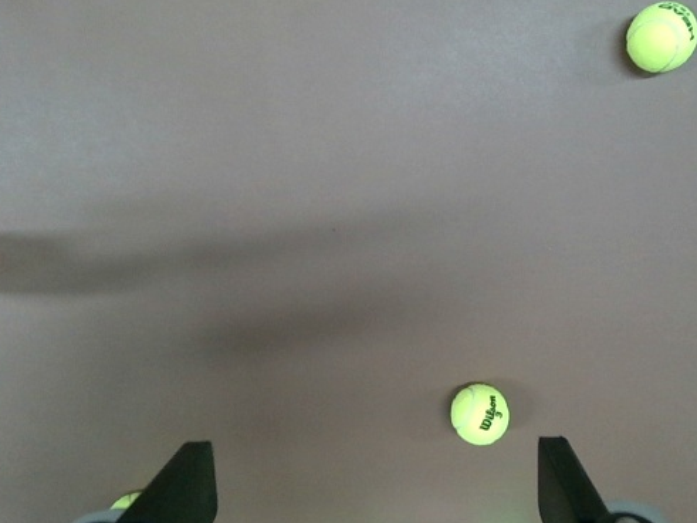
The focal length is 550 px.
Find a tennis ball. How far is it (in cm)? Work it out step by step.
Position in the image: (480, 414)
Edges: (480, 383), (480, 445)
Size in pixels = 445 - 383 = 62 px
True size ≈ 7.0 cm
Distance = focal length × true size / size in pixels = 550 × 7.0 / 62 = 62.1 cm
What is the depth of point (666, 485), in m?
0.698
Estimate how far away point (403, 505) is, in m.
0.715
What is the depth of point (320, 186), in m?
0.626
